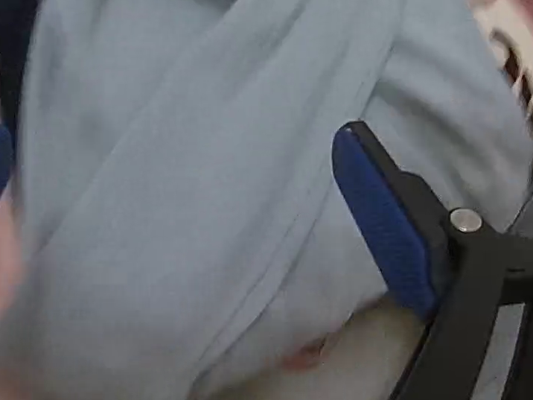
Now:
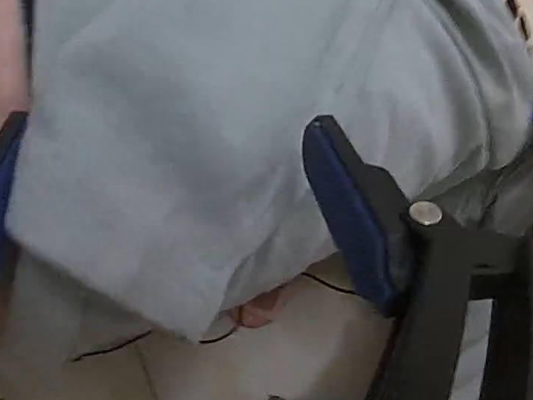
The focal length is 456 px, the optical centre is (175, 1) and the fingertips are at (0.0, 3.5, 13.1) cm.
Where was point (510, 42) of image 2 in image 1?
[499, 122]
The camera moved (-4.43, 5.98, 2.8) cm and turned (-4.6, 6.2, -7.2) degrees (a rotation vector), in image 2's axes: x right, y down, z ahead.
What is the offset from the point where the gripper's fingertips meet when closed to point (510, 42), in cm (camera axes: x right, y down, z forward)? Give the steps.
Same point in image 1: (499, 122)
Lens distortion: too large to triangulate
Estimated depth ≈ 23.5 cm
Right of the camera ≈ 21.6 cm
Down from the camera ≈ 2.7 cm
From the fingertips = (right, down, depth) - fingertips = (21.6, 2.7, 23.5) - (0.0, 3.5, 13.1) = (21.6, -0.8, 10.4) cm
Between the fingers? no
